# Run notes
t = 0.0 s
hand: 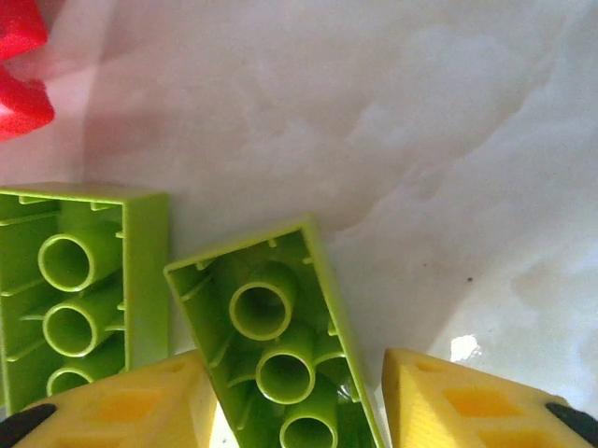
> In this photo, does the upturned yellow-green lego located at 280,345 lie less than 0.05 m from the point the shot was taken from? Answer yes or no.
No.
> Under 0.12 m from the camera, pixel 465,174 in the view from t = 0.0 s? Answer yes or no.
Yes.
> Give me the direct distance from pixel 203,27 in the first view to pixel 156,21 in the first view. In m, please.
0.012 m.
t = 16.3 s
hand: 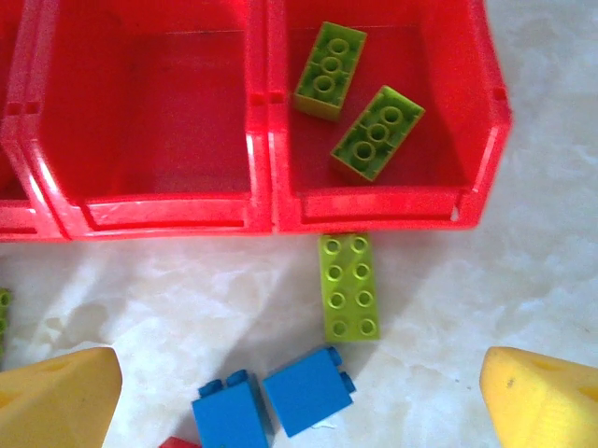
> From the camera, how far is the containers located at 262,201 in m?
0.202 m.
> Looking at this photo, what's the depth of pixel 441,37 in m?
0.234 m.
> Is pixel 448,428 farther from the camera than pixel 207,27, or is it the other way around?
Pixel 207,27.
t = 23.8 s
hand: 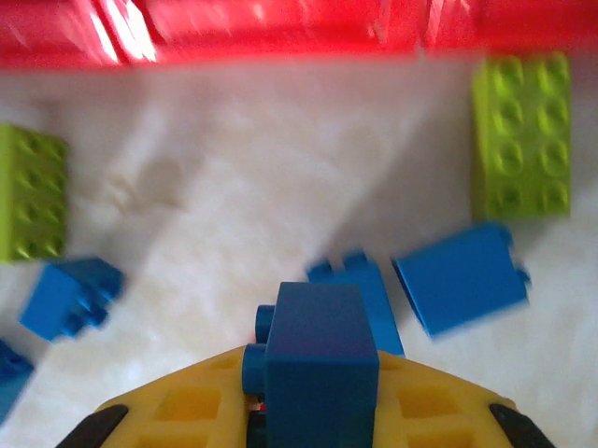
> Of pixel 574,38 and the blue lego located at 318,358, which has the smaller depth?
The blue lego located at 318,358.
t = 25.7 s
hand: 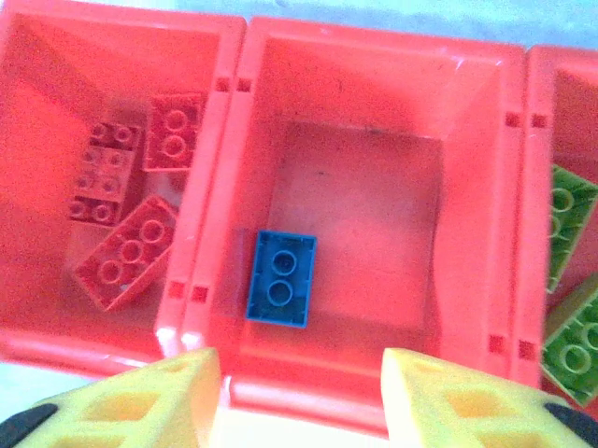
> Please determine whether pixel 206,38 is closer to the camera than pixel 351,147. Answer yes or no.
Yes.
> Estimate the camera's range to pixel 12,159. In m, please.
0.181 m.
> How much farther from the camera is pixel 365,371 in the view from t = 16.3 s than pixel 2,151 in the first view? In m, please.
0.125 m.
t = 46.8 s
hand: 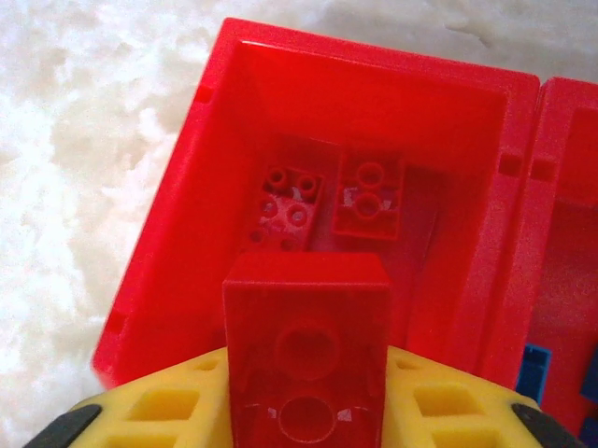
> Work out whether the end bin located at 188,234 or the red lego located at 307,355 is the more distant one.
The end bin.
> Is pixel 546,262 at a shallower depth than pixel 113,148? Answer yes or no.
Yes.
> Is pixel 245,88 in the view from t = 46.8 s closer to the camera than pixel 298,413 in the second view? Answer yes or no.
Yes.
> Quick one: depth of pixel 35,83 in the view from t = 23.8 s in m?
0.194 m.
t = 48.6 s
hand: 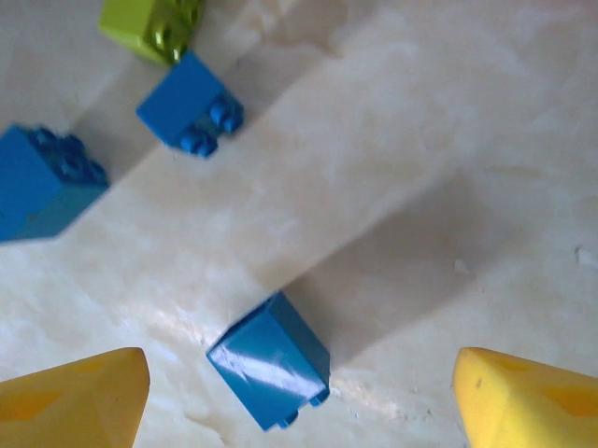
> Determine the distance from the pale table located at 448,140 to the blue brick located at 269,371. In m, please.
0.121 m.
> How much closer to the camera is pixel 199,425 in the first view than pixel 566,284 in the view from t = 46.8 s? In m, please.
0.103 m.
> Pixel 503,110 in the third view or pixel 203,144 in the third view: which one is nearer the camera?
Pixel 503,110 in the third view.
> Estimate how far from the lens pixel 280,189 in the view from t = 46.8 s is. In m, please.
0.188 m.
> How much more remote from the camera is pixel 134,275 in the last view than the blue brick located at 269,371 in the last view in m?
0.037 m.
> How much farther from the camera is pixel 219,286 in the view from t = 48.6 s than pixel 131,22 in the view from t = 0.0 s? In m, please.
0.081 m.
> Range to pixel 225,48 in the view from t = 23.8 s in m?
0.149 m.
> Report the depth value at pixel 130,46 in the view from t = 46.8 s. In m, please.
0.247 m.
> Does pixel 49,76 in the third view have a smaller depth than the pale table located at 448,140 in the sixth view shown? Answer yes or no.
No.
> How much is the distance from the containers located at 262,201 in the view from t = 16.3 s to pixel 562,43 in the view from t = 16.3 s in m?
0.271 m.
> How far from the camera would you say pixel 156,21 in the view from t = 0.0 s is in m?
0.090 m.
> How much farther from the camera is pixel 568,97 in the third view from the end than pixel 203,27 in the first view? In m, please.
0.074 m.
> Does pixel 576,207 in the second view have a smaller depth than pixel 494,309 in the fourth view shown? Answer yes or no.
No.
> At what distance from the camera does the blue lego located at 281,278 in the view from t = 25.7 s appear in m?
0.199 m.
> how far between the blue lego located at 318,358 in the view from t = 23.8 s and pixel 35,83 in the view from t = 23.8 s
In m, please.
0.220 m.
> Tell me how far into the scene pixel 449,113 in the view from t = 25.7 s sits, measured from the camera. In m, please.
0.196 m.
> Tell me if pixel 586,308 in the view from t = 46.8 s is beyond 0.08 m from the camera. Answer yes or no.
Yes.
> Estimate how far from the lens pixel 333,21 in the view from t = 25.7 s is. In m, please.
0.248 m.
